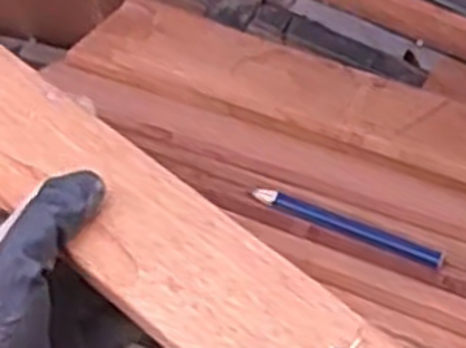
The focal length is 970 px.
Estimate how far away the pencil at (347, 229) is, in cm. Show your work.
Opposite edges: (251, 192), (442, 262)
True span across the view ≈ 11.9 cm
Apparent span = sqrt((442 - 251)^2 + (262 - 192)^2) = 203 px
Depth = focal length * true span / apparent span = 970 * 11.9 / 203 = 56.9 cm
